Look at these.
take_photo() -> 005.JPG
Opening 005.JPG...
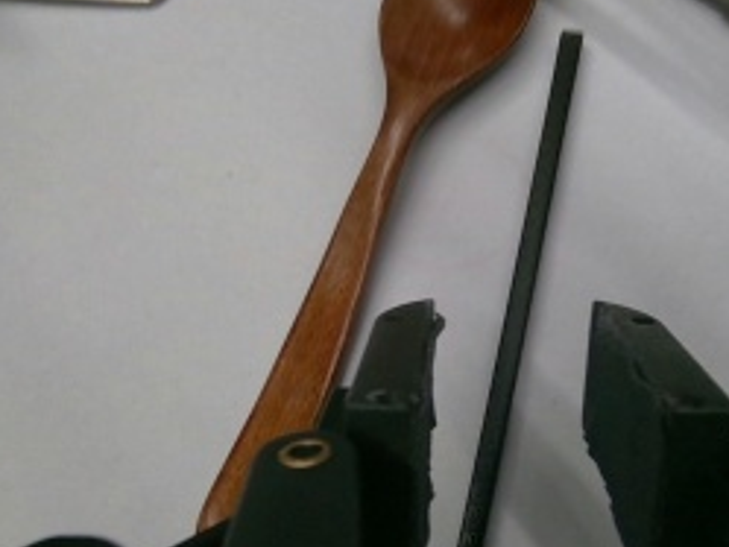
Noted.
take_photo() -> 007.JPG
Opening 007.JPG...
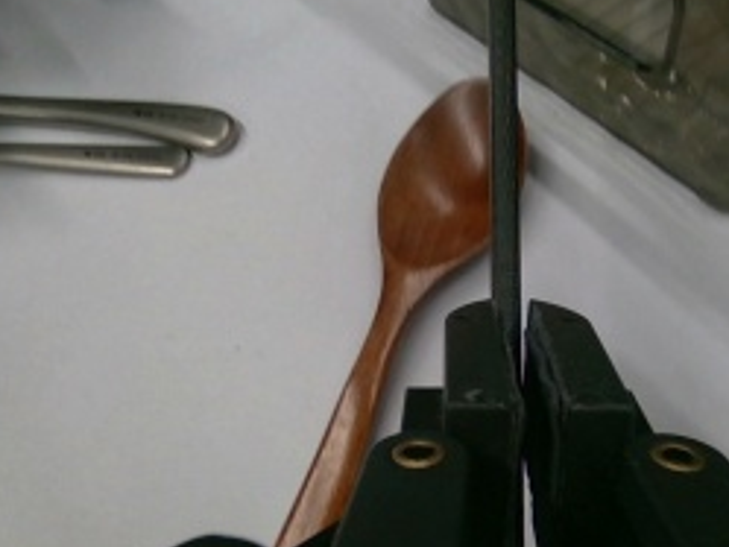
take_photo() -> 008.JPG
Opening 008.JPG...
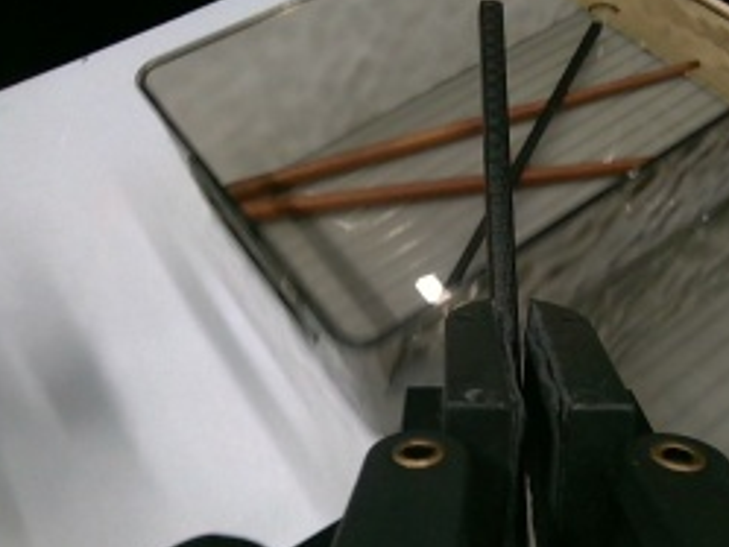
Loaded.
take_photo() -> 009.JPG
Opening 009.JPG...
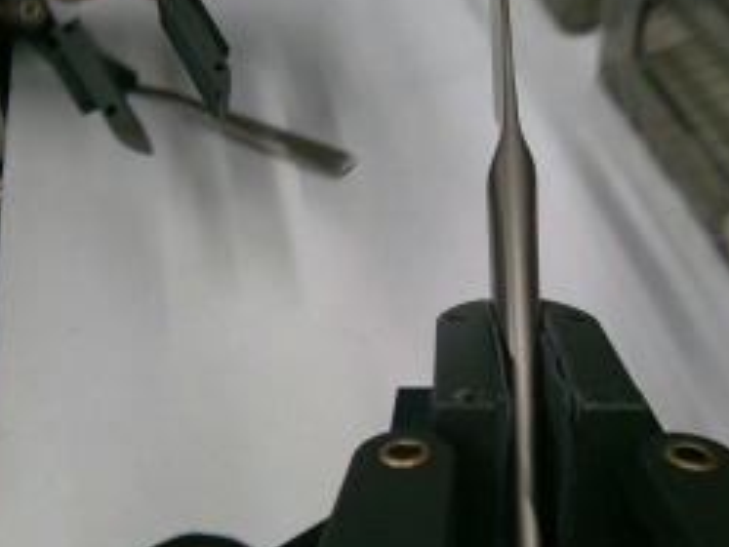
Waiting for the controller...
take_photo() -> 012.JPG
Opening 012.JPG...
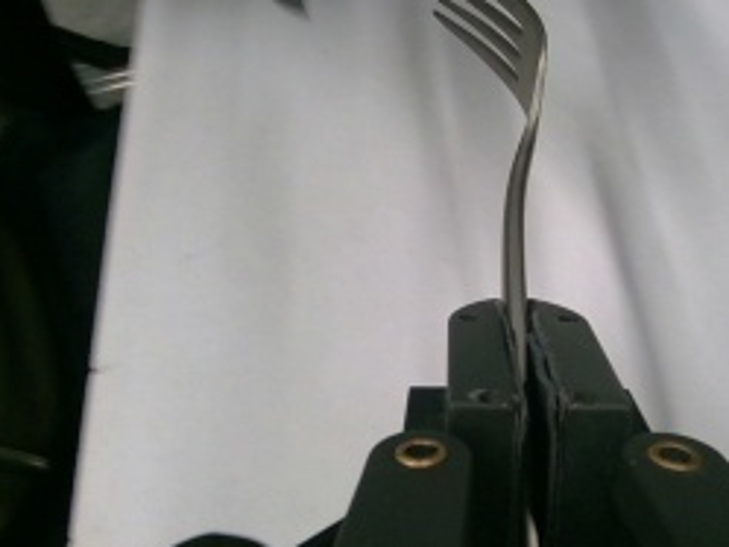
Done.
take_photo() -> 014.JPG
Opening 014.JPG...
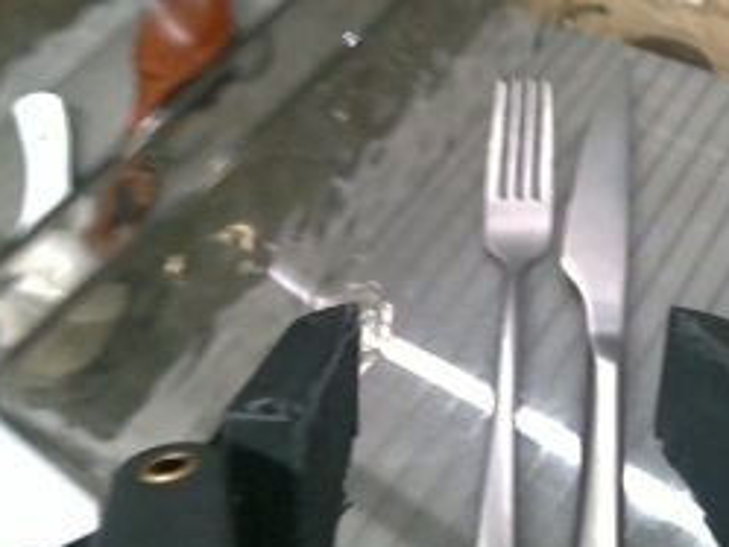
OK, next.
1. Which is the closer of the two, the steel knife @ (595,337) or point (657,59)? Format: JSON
{"result": "steel knife @ (595,337)"}
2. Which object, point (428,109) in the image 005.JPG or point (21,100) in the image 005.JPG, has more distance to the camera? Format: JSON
{"result": "point (21,100) in the image 005.JPG"}
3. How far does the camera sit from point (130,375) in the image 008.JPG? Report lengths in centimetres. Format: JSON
{"result_cm": 26.9}
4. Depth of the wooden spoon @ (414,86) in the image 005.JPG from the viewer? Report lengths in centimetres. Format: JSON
{"result_cm": 16.3}
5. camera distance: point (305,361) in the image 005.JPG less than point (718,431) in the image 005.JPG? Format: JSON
{"result": false}
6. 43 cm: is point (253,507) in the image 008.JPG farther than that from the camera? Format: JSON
{"result": false}
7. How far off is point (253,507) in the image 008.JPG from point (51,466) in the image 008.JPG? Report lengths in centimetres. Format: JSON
{"result_cm": 8.2}
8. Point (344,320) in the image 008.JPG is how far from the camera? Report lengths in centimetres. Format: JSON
{"result_cm": 26.7}
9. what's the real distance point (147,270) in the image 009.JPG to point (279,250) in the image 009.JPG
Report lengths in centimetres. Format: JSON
{"result_cm": 5.4}
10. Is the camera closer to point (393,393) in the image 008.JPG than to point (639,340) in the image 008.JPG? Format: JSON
{"result": true}
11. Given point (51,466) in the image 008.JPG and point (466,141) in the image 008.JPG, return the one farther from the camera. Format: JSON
{"result": "point (466,141) in the image 008.JPG"}
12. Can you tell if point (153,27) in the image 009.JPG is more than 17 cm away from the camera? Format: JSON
{"result": true}
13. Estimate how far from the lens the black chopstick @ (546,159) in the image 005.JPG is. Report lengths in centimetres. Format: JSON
{"result_cm": 15.7}
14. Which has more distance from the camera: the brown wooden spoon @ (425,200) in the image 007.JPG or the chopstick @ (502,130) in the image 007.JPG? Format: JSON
{"result": "brown wooden spoon"}
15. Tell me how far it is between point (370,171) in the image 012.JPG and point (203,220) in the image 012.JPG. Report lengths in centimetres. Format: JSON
{"result_cm": 6.0}
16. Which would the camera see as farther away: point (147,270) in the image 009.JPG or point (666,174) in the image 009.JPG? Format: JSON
{"result": "point (147,270) in the image 009.JPG"}
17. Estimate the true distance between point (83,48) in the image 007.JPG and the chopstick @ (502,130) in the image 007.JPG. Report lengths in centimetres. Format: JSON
{"result_cm": 23.7}
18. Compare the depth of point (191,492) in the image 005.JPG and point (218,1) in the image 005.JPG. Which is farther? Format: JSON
{"result": "point (218,1) in the image 005.JPG"}
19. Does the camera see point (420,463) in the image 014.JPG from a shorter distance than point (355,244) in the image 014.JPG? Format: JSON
{"result": true}
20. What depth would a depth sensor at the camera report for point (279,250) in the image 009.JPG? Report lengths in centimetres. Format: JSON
{"result_cm": 25.5}
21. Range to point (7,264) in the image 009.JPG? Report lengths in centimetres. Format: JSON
{"result_cm": 28.7}
